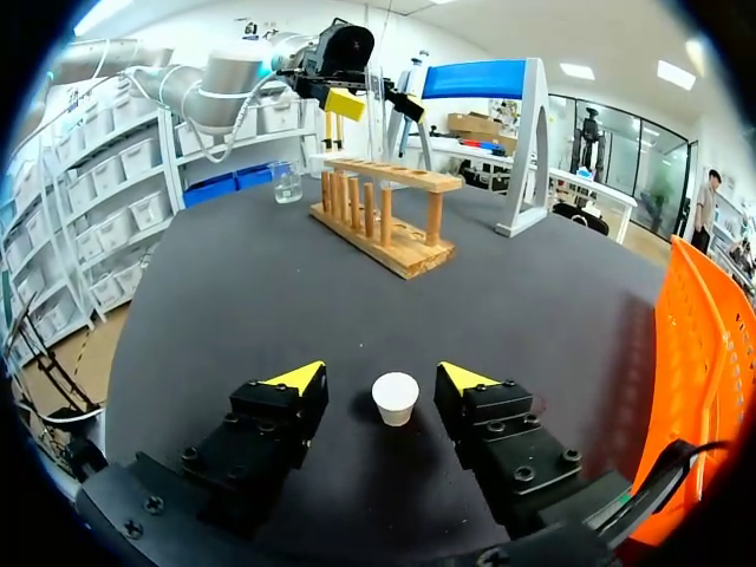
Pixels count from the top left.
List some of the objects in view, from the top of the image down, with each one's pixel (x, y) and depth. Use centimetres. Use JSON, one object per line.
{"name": "black chair", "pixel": [568, 210], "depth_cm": 94.7}
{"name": "wooden test tube rack", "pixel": [369, 223], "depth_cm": 26.3}
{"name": "small white cup", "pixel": [395, 395], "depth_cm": 10.4}

